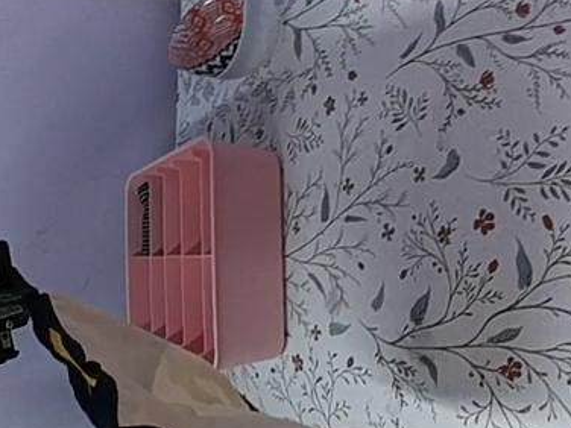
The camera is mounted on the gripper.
(1) Tell me if the spot at pixel (425, 349) is nearer to the camera than 20cm. Answer yes or no.
Solution: no
(2) Tell me if the spot at pixel (491, 310) is nearer to the camera than 50cm. Answer yes or no.
Solution: yes
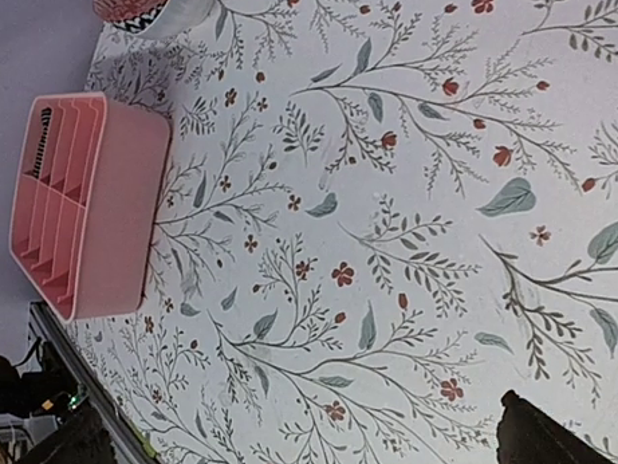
(3) Tell me if the spot at pixel (216, 342) is nearer to the camera than 20cm. Answer yes or no.
Solution: no
(4) Tell me if the spot at pixel (184, 103) is nearer to the camera than 63cm. Answer yes or no.
Solution: yes
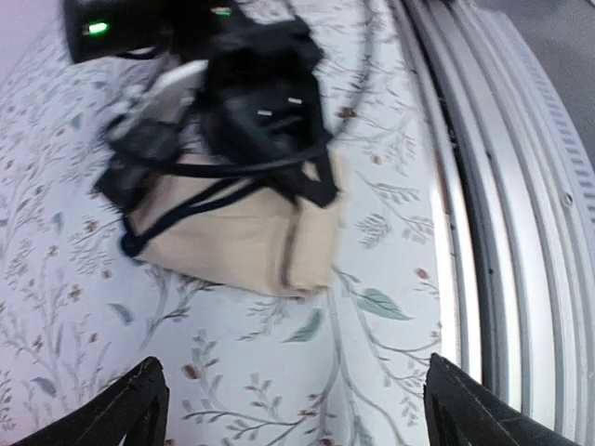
(5) Tell me if the spot at pixel (38, 306) is nearer to the camera than 13cm. Answer yes or no.
Solution: no
(6) Tell me if the spot at pixel (158, 418) is nearer to the camera than 5cm. Answer yes or no.
Solution: no
